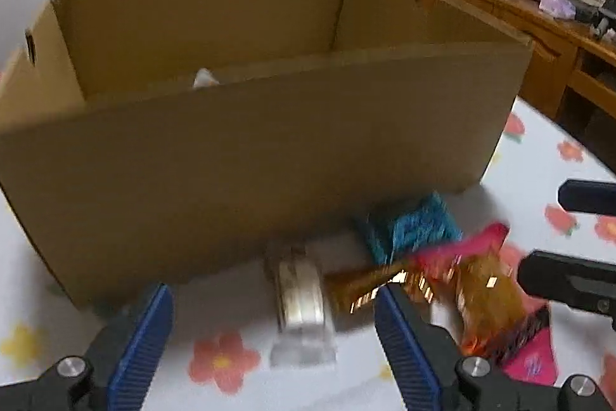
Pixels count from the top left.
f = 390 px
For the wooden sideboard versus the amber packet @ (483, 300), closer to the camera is the amber packet.
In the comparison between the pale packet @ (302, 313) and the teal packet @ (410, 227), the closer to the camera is the pale packet.
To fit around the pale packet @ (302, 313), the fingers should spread 2.7 centimetres.
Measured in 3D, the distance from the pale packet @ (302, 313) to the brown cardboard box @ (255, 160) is 7.9 centimetres.
